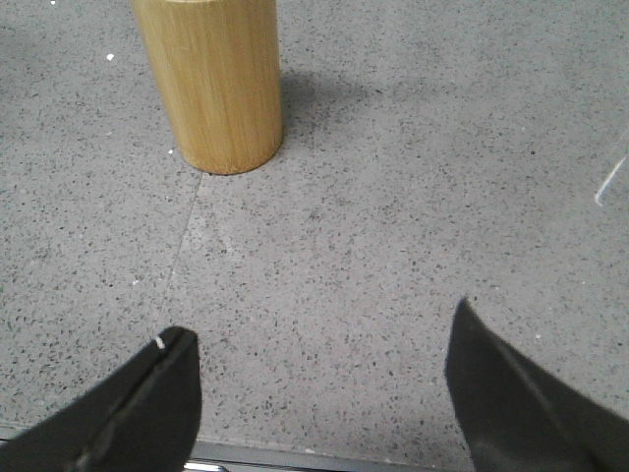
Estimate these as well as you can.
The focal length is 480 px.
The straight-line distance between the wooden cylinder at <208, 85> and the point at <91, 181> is 12.6 centimetres.
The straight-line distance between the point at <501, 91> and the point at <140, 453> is 38.9 centimetres.
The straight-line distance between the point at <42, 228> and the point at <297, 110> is 20.0 centimetres.
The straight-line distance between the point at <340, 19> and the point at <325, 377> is 33.1 centimetres.
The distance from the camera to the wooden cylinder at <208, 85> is 28.0 centimetres.
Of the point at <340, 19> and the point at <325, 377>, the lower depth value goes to the point at <325, 377>.
